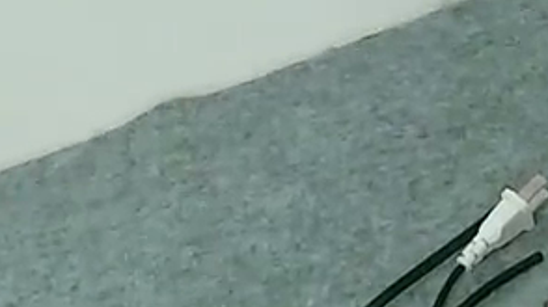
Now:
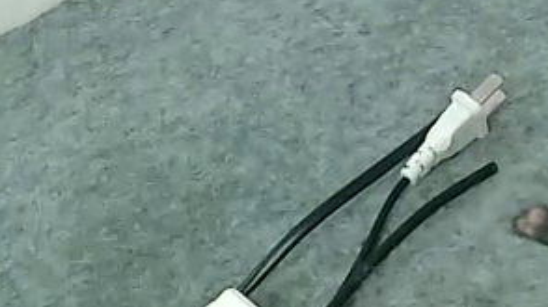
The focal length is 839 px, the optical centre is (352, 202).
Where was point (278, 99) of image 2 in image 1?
[347, 195]
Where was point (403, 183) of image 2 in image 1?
[459, 269]
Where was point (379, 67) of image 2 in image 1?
[436, 167]
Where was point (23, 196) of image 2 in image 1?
[123, 278]
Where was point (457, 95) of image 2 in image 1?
[506, 193]
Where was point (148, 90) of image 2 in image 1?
[232, 186]
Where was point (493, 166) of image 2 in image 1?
[538, 255]
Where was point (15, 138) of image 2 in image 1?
[116, 227]
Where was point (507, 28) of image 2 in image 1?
out of view
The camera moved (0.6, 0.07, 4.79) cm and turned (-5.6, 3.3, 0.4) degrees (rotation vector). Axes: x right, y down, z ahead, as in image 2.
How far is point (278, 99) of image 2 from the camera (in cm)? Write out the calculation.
In image 1: (347, 195)
Lens distortion: small
Without the rotation = (347, 195) rotated by (5.6, -3.3, -0.4) degrees = (298, 113)
Parallax in x = 298 - 278 = 20 px
Pixels from centre = 298 - 352 = -54 px
Depth = (focal length * move right - pixels from centre * move ahead) / parallax = (839 * 0.6 - (-54) * 4.79) / 20 = (503.4 - (-258.66)) / 20 = 762.06 / 20 = 38.1 cm
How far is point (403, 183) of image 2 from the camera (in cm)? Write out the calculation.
In image 1: (459, 269)
Lens distortion: small
Without the rotation = (459, 269) rotated by (5.6, -3.3, -0.4) degrees = (410, 186)
Parallax in x = 410 - 403 = 7 px, too small to triangulate
Estimated depth ≈ 32.5 cm
